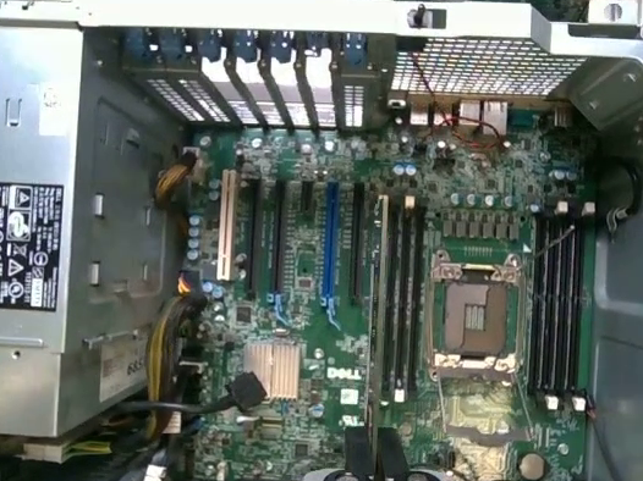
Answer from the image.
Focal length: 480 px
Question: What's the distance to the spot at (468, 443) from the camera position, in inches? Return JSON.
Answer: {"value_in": 14.5}

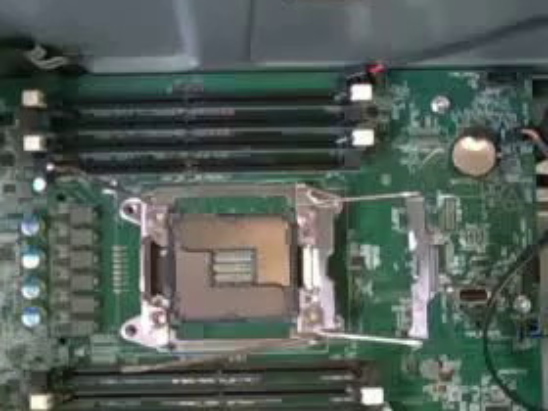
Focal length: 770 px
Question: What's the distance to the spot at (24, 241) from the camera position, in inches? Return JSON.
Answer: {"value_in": 14.0}

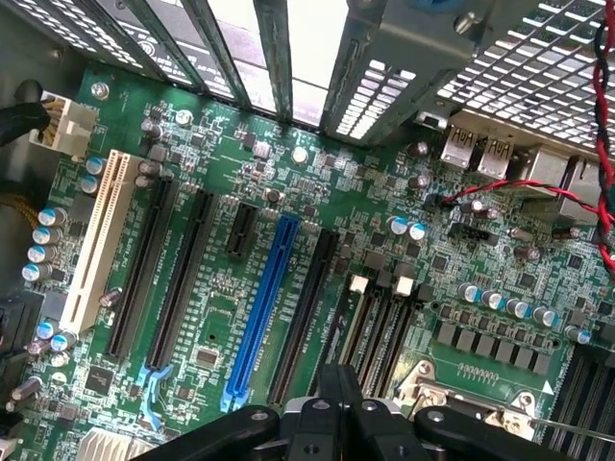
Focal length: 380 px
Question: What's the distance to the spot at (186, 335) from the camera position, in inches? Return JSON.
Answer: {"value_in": 7.5}

